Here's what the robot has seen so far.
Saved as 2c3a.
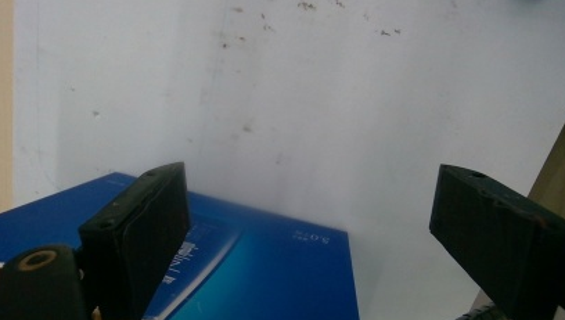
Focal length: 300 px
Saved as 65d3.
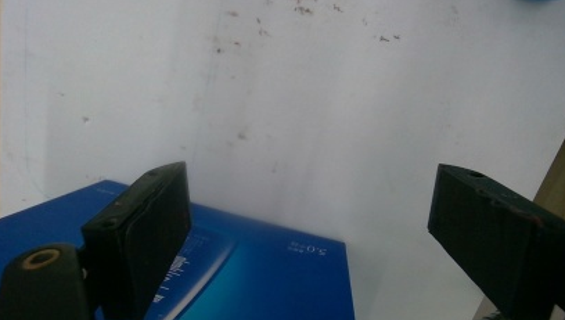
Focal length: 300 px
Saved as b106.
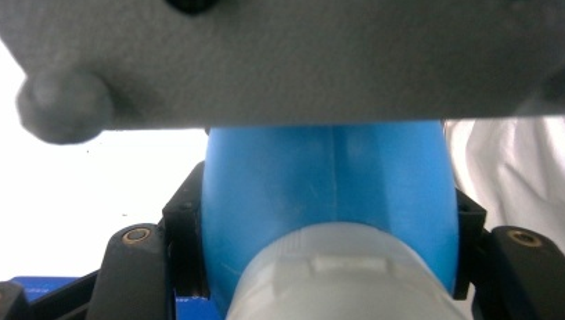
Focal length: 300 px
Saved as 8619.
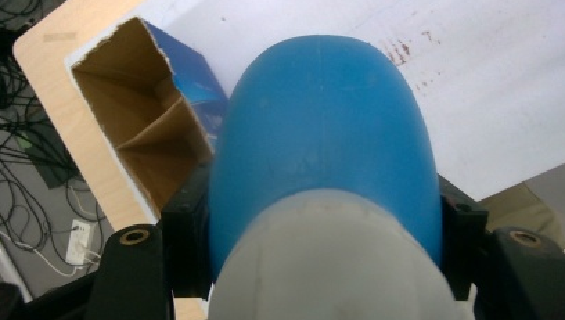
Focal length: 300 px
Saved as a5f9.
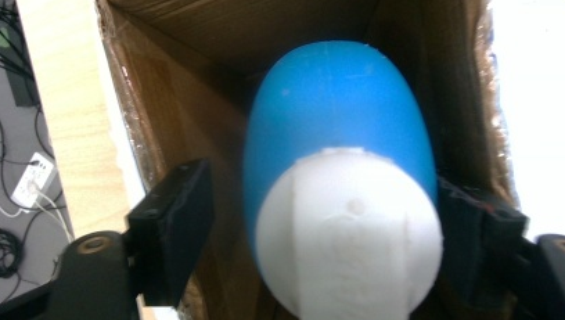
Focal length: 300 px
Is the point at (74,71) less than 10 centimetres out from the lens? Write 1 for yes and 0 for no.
0
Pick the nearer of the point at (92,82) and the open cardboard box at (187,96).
the open cardboard box at (187,96)
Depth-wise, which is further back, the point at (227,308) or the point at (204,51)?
the point at (204,51)
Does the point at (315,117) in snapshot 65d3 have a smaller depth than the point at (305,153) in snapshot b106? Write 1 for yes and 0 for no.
0
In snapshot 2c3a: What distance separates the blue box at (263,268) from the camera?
about 21.0 centimetres
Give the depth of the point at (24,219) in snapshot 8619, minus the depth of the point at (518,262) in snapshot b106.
129.0 centimetres
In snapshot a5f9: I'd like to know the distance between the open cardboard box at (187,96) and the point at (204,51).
about 3.1 centimetres
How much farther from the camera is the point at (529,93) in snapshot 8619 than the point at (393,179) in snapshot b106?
32.9 centimetres
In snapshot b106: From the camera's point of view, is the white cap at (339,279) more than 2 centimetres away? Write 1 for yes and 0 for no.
1
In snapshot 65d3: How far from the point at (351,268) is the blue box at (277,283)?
about 11.0 centimetres
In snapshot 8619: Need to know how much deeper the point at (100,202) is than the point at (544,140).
about 13.9 centimetres
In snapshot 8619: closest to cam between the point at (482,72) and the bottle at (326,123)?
the bottle at (326,123)
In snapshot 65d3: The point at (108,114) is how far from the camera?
about 28.3 centimetres
